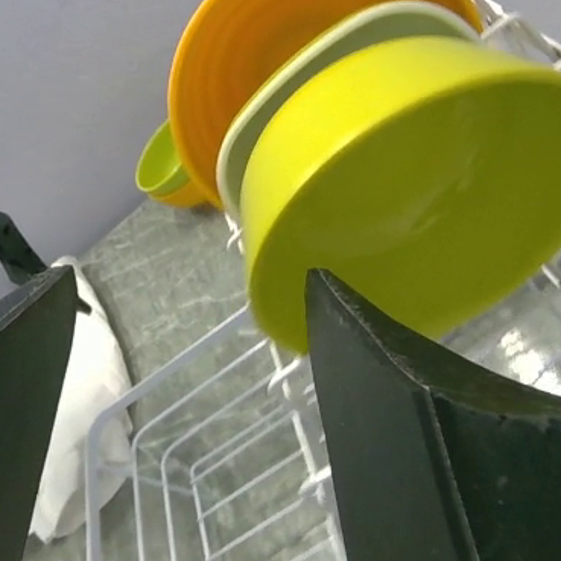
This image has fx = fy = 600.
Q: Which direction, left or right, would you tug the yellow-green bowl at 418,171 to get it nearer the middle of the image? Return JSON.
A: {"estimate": "left"}
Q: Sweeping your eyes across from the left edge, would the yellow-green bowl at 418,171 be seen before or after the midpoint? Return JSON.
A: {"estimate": "after"}
